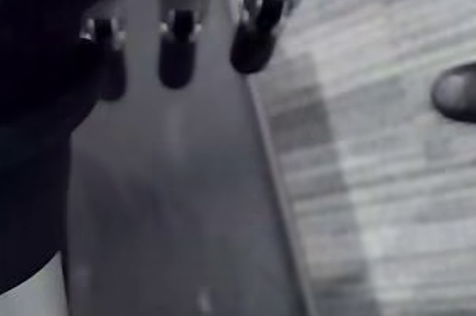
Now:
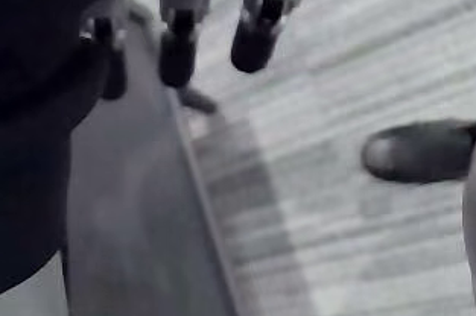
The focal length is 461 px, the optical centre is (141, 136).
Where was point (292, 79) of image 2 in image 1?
[362, 10]
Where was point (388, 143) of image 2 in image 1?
[462, 80]
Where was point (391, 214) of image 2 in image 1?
[457, 156]
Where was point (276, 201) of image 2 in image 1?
[332, 140]
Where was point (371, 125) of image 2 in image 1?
[446, 60]
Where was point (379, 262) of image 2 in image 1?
[438, 204]
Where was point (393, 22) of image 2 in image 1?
out of view
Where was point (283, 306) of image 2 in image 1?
[331, 245]
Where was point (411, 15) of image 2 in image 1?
out of view
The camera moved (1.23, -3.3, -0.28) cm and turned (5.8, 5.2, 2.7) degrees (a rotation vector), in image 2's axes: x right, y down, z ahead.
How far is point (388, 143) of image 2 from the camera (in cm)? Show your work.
Match in image 1: (462, 80)
Lens distortion: small
Corrected for the turn = (462, 80) rotated by (-5.8, -5.2, -2.7) degrees = (399, 116)
Parallax in y = 116 - 143 = -27 px
Pixels from centre = 116 - 136 = -20 px
Depth = (focal length × move down - pixels from centre × move ahead) / parallax = (461 × (-3.3) - (-20) × (-0.28)) / (-27) = (-1521.3 - 5.6) / (-27) = -1526.9 / (-27) = 56.6 cm
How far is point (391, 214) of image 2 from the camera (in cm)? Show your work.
Match in image 1: (457, 156)
Lens distortion: small
Corrected for the turn = (457, 156) rotated by (-5.8, -5.2, -2.7) degrees = (403, 187)
Parallax in y = 187 - 214 = -27 px
Pixels from centre = 187 - 136 = 51 px
Depth = (focal length × move down - pixels from centre × move ahead) / parallax = (461 × (-3.3) - 51 × (-0.28)) / (-27) = (-1521.3 - (-14.28)) / (-27) = -1507.02 / (-27) = 55.8 cm
